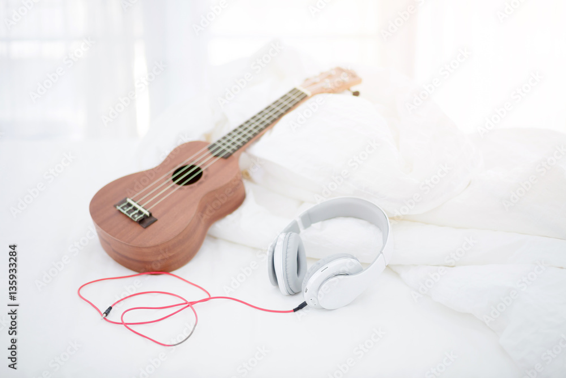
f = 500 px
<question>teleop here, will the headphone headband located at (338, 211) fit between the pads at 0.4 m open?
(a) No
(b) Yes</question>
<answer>b</answer>
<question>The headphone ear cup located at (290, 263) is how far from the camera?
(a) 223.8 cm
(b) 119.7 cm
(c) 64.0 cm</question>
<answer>c</answer>
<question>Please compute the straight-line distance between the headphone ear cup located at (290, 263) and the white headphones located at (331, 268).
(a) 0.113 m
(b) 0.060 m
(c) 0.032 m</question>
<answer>b</answer>
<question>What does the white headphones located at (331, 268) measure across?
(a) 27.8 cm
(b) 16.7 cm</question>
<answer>b</answer>
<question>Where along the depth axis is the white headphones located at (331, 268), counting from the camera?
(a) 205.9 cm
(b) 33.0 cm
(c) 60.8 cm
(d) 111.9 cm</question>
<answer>c</answer>
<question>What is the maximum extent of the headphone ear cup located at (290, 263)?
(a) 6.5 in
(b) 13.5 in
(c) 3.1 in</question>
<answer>c</answer>
